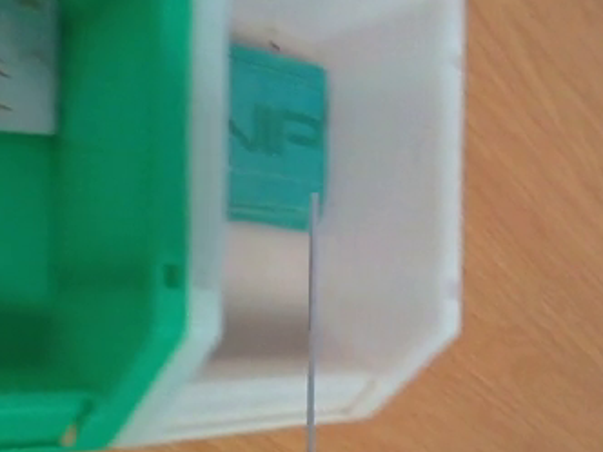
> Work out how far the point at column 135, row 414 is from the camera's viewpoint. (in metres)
0.216 m.
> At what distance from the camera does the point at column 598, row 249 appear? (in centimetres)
49.5 cm.
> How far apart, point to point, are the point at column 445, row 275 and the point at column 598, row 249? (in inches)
10.6 in.
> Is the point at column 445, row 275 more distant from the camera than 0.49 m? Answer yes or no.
No.
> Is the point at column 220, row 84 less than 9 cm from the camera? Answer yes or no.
No.
